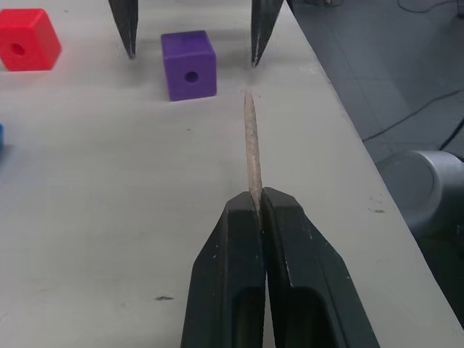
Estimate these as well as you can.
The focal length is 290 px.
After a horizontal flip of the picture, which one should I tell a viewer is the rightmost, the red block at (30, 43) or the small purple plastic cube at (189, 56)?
the red block
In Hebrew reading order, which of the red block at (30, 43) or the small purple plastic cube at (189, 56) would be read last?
the red block
